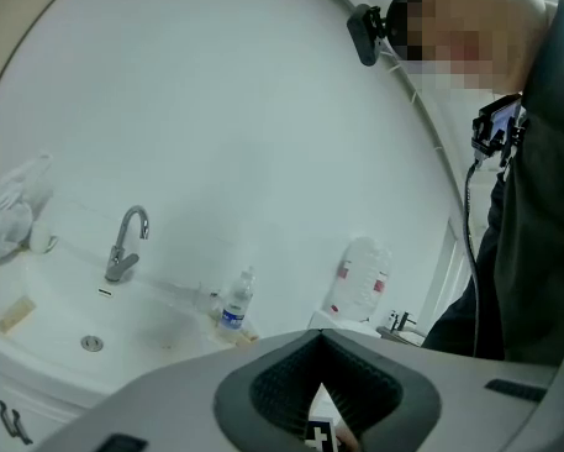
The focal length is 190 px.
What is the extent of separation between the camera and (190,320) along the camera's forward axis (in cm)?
56.2

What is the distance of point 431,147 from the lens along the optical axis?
1.536m

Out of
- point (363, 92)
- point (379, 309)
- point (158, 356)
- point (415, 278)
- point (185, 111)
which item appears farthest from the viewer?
point (415, 278)

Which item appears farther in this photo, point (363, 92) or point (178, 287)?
point (363, 92)

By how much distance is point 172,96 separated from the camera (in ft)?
1.921

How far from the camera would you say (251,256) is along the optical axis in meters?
0.790

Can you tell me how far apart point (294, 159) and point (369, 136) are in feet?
2.001

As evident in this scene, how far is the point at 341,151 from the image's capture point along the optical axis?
962mm

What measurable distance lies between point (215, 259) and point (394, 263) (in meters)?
1.340

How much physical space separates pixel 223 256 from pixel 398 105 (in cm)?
166.1

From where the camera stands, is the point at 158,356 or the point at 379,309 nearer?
the point at 158,356

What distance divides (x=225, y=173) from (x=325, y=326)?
859 mm

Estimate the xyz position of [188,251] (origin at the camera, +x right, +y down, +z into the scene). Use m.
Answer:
(-0.351, 0.089, 0.675)

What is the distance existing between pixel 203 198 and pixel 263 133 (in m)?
0.362

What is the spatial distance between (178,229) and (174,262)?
12.2 centimetres

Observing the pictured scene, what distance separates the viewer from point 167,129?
1.968 ft

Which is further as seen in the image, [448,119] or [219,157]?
[448,119]

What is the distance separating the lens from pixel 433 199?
163.3 cm

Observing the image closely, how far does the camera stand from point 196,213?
68.1 cm

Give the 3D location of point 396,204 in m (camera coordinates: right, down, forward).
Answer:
(0.877, -0.182, 1.265)

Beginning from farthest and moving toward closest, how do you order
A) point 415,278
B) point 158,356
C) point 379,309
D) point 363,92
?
point 415,278 > point 379,309 > point 363,92 > point 158,356

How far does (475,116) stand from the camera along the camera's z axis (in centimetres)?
109.1

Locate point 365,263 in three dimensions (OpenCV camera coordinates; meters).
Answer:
(0.427, 0.193, 0.876)
